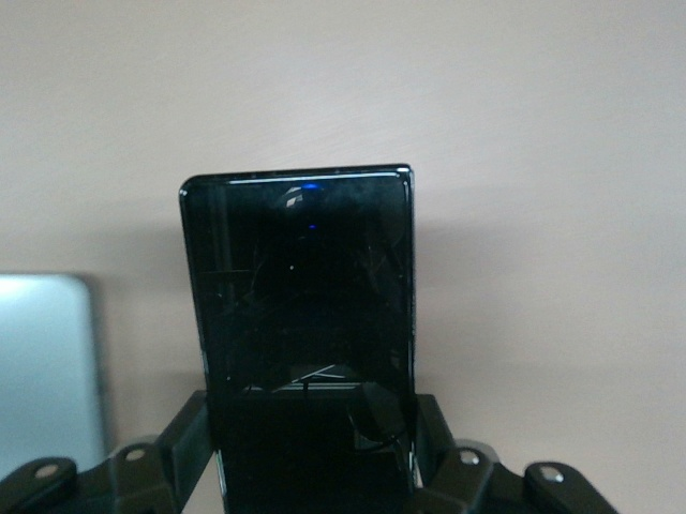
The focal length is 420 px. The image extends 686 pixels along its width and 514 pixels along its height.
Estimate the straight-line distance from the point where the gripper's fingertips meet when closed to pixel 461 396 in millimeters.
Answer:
70

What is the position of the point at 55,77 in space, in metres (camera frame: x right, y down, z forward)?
(-0.122, -0.076, 0.172)

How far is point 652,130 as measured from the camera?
6.94 inches

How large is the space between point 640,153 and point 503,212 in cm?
6.4

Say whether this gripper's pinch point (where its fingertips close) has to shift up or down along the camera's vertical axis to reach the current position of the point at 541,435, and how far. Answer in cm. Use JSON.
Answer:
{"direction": "down", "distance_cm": 2.3}

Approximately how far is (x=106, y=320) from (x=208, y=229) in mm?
89

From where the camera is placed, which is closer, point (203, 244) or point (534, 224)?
point (203, 244)

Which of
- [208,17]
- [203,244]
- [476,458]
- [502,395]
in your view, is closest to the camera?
[476,458]

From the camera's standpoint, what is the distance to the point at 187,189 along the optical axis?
0.131 meters

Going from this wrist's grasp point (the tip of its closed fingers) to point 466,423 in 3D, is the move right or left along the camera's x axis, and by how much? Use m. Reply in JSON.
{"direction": "right", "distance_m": 0.067}

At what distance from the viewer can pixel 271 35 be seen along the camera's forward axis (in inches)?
6.71

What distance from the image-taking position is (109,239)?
0.592 feet

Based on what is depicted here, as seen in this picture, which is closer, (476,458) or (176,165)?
(476,458)

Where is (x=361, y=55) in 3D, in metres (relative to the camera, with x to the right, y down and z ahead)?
(0.007, -0.085, 0.172)

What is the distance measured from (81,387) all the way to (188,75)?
0.142 metres

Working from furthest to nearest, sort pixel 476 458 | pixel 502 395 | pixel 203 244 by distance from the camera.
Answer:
1. pixel 502 395
2. pixel 203 244
3. pixel 476 458

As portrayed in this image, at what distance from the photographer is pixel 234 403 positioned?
0.146 meters

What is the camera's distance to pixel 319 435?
0.489 ft

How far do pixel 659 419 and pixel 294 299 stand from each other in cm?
18.3

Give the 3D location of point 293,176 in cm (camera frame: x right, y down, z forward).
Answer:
(-1.7, -2.6, 13.1)

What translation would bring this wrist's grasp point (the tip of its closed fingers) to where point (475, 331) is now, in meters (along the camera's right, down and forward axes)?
(0.069, -0.027, 0.023)

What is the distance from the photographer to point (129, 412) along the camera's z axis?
0.625 feet

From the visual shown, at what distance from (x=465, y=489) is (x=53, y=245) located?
18.8 cm

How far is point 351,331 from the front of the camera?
14.2cm

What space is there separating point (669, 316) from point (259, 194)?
0.188 metres

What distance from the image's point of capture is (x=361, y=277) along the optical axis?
138mm

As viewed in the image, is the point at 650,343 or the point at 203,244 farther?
the point at 650,343
